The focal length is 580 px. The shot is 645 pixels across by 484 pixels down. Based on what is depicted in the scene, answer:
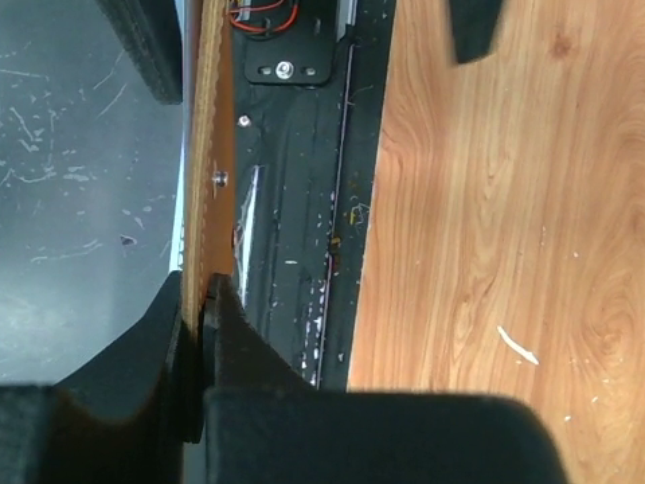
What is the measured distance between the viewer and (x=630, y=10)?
415mm

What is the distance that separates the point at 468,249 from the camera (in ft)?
1.414

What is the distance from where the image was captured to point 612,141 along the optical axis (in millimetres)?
417

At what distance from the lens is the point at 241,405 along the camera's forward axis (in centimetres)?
3.4

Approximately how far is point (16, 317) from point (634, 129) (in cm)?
50.6

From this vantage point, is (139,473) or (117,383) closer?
(139,473)

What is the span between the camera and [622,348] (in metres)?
0.416

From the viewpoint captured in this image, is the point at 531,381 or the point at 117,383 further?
the point at 531,381

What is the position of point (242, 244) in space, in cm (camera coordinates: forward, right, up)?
(45.2, -6.4, -0.1)

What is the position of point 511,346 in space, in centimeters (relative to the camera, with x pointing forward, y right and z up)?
(42.7, 12.7, -7.1)

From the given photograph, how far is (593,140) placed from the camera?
1.372ft

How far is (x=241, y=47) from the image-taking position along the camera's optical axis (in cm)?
45.4

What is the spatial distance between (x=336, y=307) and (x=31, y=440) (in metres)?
0.420

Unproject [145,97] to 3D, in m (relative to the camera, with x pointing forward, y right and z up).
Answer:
(0.470, -0.150, 0.123)

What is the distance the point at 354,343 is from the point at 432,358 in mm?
55

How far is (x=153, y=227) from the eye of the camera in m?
0.468

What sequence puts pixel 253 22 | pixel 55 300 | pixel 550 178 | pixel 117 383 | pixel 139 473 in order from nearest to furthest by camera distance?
pixel 139 473 < pixel 117 383 < pixel 550 178 < pixel 253 22 < pixel 55 300

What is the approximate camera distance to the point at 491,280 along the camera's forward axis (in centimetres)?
42.9

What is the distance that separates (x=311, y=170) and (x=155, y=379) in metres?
0.380

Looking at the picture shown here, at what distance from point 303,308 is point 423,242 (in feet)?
0.336

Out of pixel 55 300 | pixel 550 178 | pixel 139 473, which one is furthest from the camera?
pixel 55 300

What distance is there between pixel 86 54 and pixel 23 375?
294 mm
